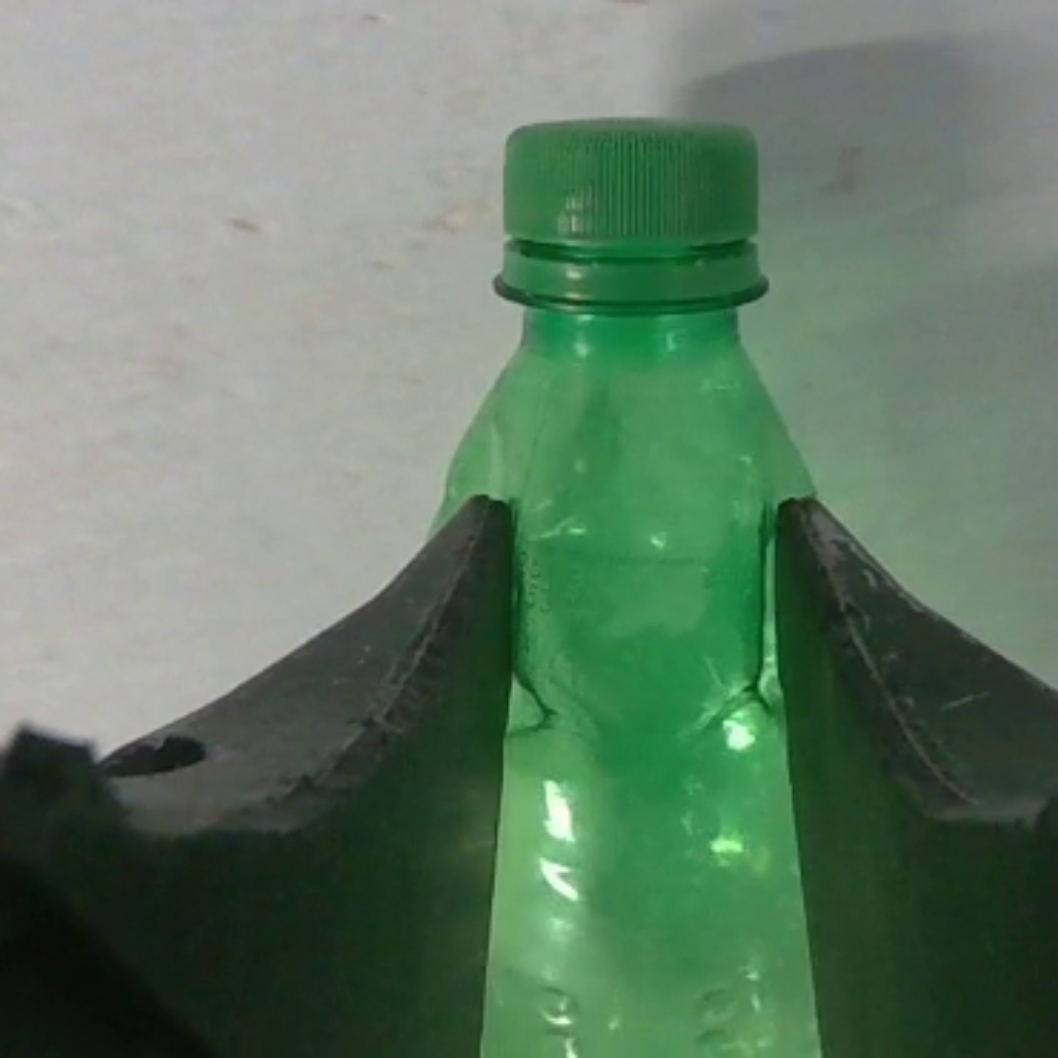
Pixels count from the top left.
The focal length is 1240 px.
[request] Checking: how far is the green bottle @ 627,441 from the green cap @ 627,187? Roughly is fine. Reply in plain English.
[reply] Measured in 3D, the distance from the green bottle @ 627,441 to the green cap @ 627,187 is 1 inch.
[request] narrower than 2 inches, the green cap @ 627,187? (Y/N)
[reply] Y
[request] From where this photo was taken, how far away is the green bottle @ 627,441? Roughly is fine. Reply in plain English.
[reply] The z-distance from the camera to the green bottle @ 627,441 is 5 inches.
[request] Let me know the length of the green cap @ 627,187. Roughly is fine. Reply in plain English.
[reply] From one end to the other, the green cap @ 627,187 is roughly 1 inch.
